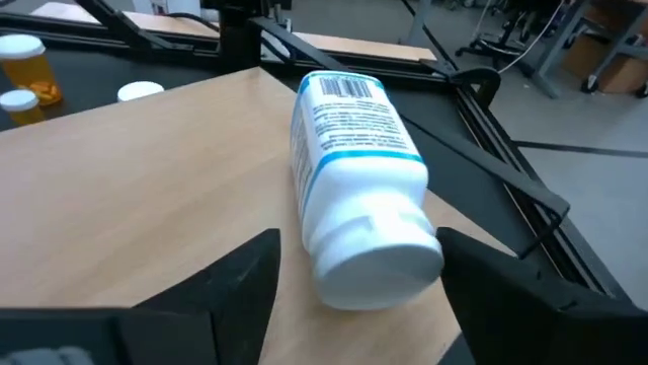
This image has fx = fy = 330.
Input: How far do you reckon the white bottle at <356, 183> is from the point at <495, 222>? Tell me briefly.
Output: The distance from the white bottle at <356, 183> to the point at <495, 222> is 0.330 m.
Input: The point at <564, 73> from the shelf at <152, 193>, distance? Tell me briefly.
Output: Between the point at <564, 73> and the shelf at <152, 193>, the distance is 3.876 m.
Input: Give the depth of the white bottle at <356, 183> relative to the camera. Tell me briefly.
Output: In this image, the depth of the white bottle at <356, 183> is roughly 0.095 m.
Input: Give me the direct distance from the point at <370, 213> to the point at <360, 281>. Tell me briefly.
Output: The straight-line distance between the point at <370, 213> and the point at <360, 281> is 0.020 m.
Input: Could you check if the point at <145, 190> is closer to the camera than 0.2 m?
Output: Yep
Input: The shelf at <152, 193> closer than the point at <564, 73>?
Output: Yep
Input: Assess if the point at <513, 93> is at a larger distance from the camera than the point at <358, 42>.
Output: Yep
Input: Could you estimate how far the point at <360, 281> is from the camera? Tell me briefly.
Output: The camera is separated from the point at <360, 281> by 0.093 m.
